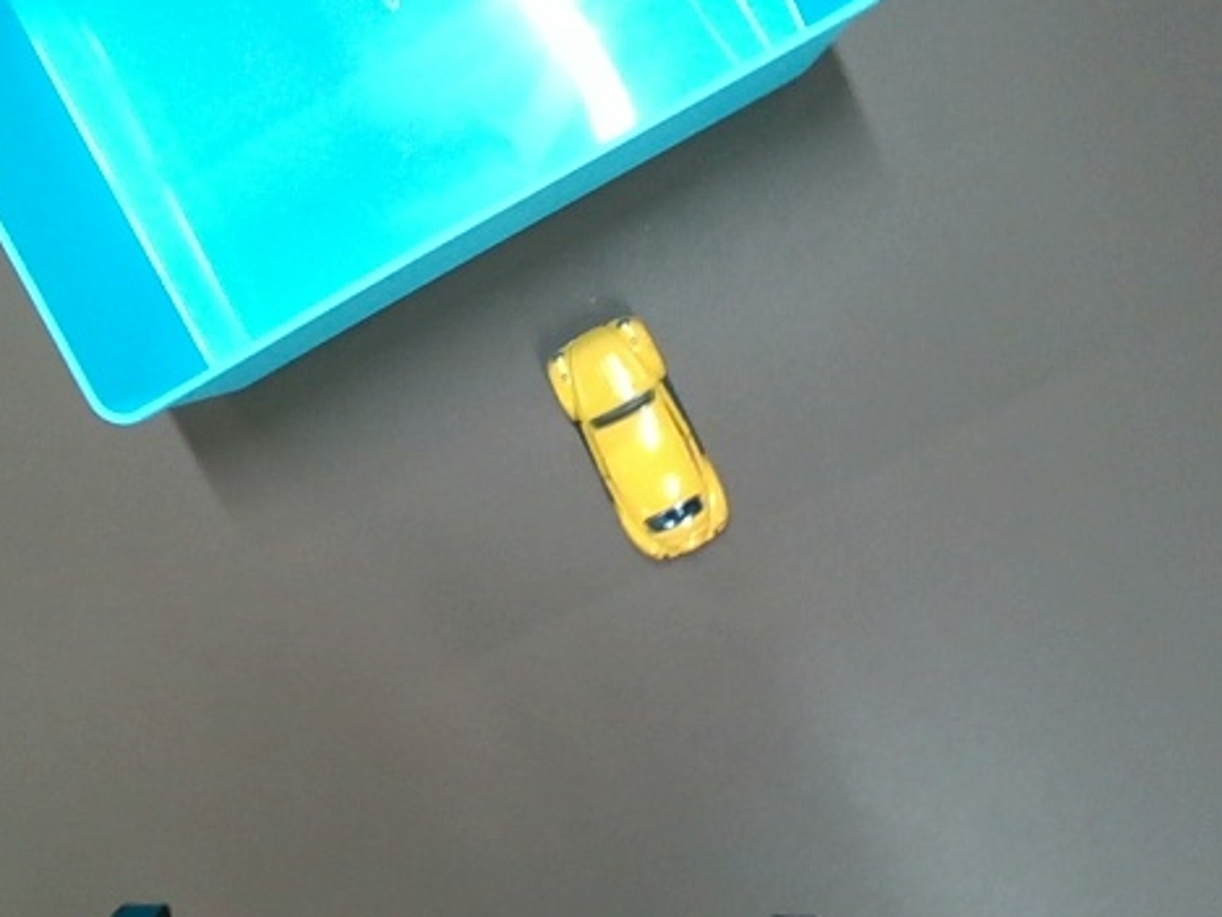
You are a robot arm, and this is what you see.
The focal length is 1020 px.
Compute the real length of the car. In cm, please. Tell me briefly.
Answer: Maybe 10.5 cm.
Does the car measure less than 10 cm from side to side? (Y/N)
Answer: Y
Between the car at (x=638, y=440) and the bin at (x=372, y=137), how far is it in cm? Tell me briefly.
Answer: Close to 17.9 cm.
